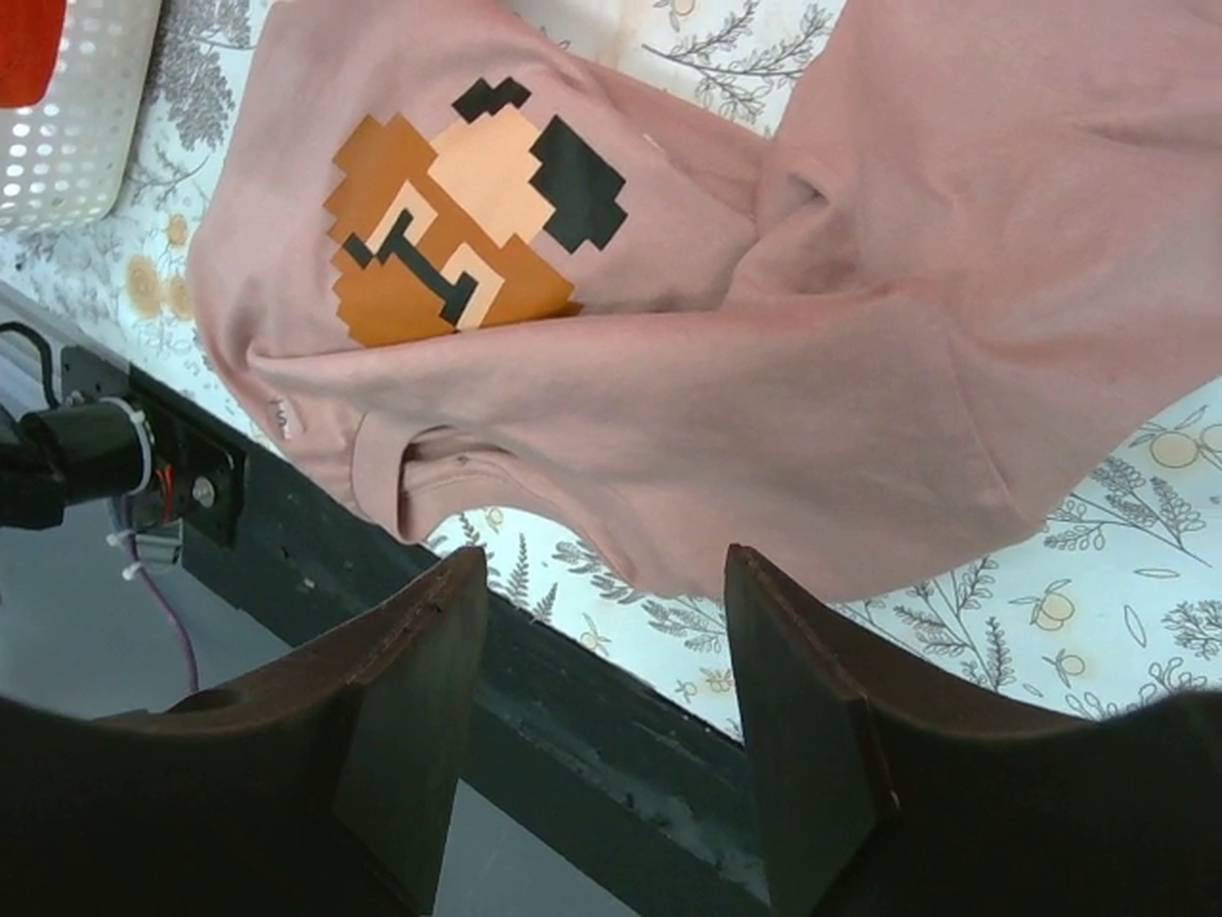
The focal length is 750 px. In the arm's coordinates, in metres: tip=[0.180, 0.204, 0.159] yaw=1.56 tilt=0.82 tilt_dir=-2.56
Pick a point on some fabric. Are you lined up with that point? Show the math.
Fabric: at (951, 285)
Going straight down, the gripper lands at: (758, 477)
Offset right in the image ≈ 0.048 m
Offset up in the image ≈ 0.055 m
Image right, in the arm's axes = (cos(yaw), sin(yaw)) = (cos(1.56), sin(1.56)) = (0.011, 1.000)
Image up, in the arm's axes = (-sin(yaw), cos(yaw)) = (-1.000, 0.011)
Move = offset right · image right + offset up · image up = 0.048 · (0.011, 1.000) + 0.055 · (-1.000, 0.011) = (-0.054, 0.049) m
New position = tip + move = (0.180, 0.204) + (-0.054, 0.049) = (0.126, 0.253) m
Distance to move = √((-0.054)² + 0.049²) = 0.073 m
Lined up (within 0.02 m)? 0.073 ≥ 0.02, so no
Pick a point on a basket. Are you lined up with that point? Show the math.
Basket: at (65, 144)
Going straight down, the gripper lands at: (758, 477)
Offset right in the image ≈ -0.394 m
Offset up in the image ≈ 0.132 m
Image right, in the arm's axes = (cos(yaw), sin(yaw)) = (cos(1.56), sin(1.56)) = (0.011, 1.000)
Image up, in the arm's axes = (-sin(yaw), cos(yaw)) = (-1.000, 0.011)
Move = offset right · image right + offset up · image up = -0.394 · (0.011, 1.000) + 0.132 · (-1.000, 0.011) = (-0.136, -0.393) m
New position = tip + move = (0.180, 0.204) + (-0.136, -0.393) = (0.044, -0.189) m
Distance to move = √((-0.136)² + (-0.393)²) = 0.416 m
Lined up (within 0.02 m)? 0.416 ≥ 0.02, so no
